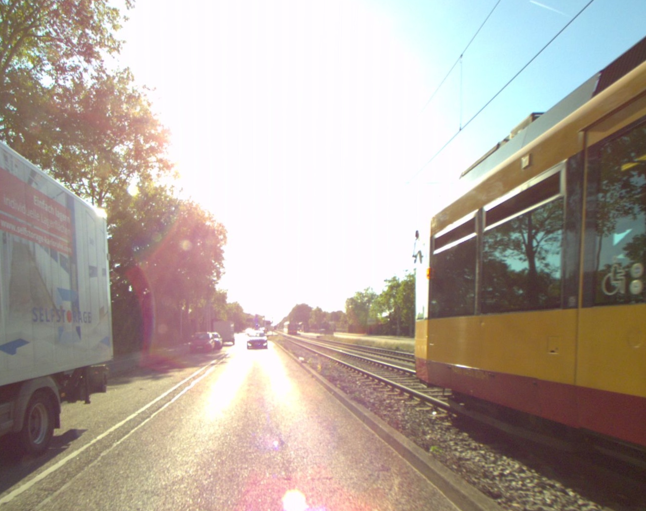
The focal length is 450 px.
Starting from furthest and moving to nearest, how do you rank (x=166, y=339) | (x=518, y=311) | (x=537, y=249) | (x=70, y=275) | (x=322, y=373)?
1. (x=166, y=339)
2. (x=322, y=373)
3. (x=537, y=249)
4. (x=70, y=275)
5. (x=518, y=311)

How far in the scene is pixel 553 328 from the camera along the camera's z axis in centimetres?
436

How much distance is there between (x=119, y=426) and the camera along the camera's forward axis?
7259mm

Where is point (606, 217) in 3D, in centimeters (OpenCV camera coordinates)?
(220, -25, 406)

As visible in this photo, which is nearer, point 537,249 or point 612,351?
point 612,351

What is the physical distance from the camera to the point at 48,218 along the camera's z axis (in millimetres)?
5902

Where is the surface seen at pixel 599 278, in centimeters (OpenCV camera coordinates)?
(214, 23, 396)

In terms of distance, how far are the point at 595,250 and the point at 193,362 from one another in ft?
69.1

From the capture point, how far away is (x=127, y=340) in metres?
27.7

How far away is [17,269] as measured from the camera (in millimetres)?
4887

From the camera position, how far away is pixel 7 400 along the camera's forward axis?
4.54 metres

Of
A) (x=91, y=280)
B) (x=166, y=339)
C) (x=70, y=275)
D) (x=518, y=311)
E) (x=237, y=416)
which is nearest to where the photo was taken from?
(x=518, y=311)

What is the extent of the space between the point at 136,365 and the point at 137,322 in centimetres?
1360

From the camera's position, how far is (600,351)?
3784 mm

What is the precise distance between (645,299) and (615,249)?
460 mm

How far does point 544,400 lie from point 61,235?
6.35 m

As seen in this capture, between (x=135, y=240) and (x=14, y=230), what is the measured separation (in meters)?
30.4

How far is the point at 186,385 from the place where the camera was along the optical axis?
12912mm

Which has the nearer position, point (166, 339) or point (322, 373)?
point (322, 373)

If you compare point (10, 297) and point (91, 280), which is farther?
point (91, 280)

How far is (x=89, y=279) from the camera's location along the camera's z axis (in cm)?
711

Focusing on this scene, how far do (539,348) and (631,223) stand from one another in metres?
3.30

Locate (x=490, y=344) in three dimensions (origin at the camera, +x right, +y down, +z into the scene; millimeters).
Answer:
(1865, 1053, 5405)
